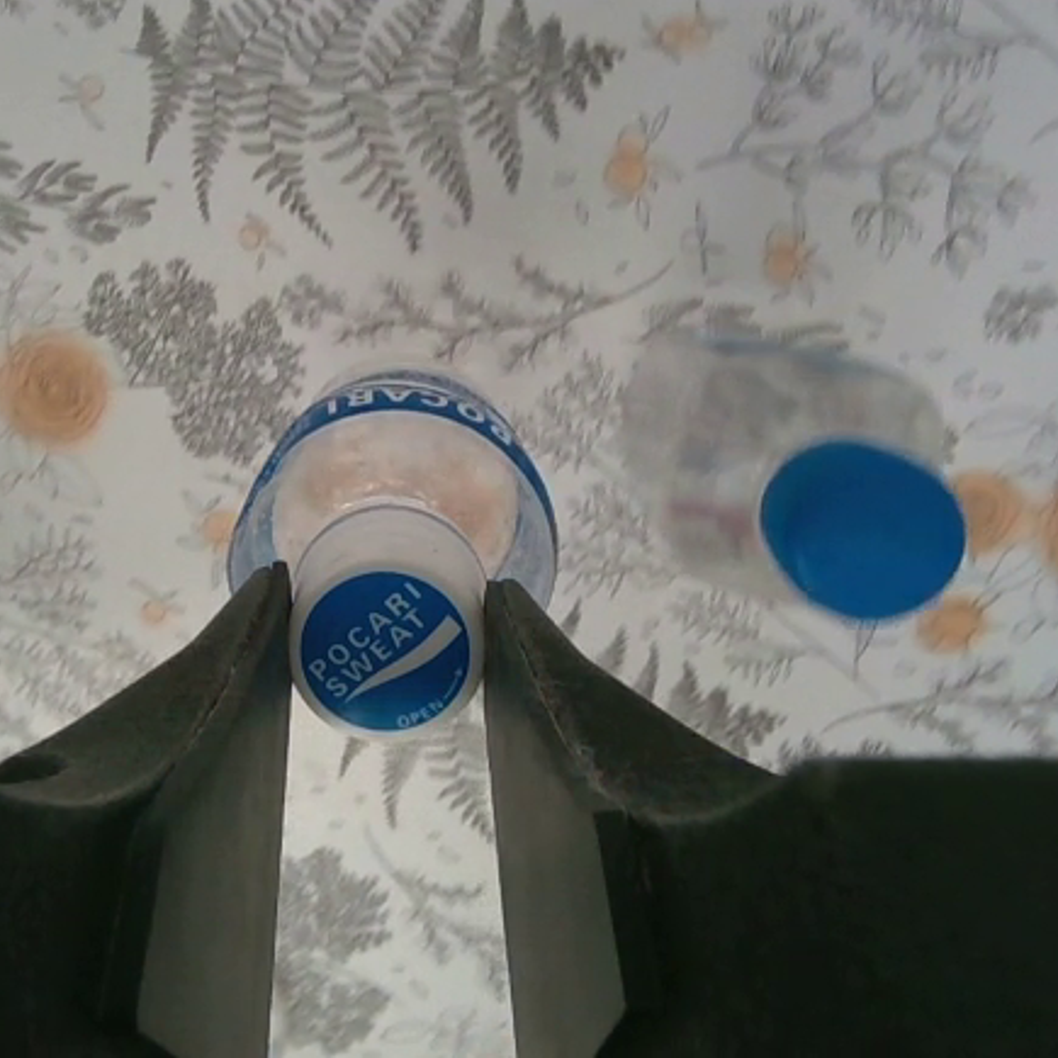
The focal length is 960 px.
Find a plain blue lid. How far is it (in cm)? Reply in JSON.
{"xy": [862, 524], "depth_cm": 16.1}
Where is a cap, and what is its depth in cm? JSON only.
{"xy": [390, 582], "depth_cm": 13.7}
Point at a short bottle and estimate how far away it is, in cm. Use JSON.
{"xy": [402, 497], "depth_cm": 14.9}
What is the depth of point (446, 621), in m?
0.13
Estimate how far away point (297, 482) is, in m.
0.16
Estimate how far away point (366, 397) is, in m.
0.17
